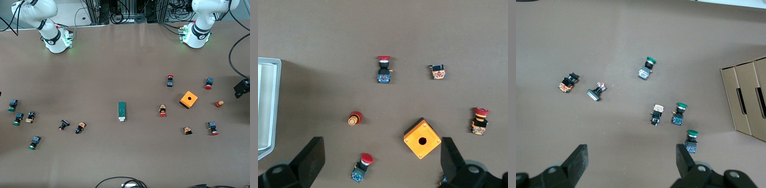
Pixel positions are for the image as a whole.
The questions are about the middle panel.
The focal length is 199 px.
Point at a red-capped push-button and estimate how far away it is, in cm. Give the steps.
Location: (361, 167)
Endpoints: (354, 179), (369, 154)
Size in pixels = sqrt((369 - 354)^2 + (179 - 154)^2) = 29 px
True size ≈ 8.4 cm
Distance = focal length * true size / size in pixels = 199 * 8.4 / 29 = 57.6 cm
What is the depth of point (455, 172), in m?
0.115
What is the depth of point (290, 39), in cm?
59.8
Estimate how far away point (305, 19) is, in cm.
59.4
